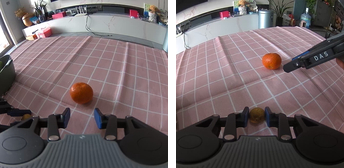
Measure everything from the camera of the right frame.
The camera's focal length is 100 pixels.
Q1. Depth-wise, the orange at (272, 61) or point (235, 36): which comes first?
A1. the orange at (272, 61)

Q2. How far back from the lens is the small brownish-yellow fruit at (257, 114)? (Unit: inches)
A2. 5.4 inches

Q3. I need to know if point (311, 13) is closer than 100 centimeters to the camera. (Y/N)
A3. N

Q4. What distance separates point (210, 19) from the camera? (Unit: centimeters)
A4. 124.7 centimeters

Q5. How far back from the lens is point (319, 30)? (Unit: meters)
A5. 2.100 meters

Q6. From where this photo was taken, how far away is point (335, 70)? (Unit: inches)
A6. 10.2 inches

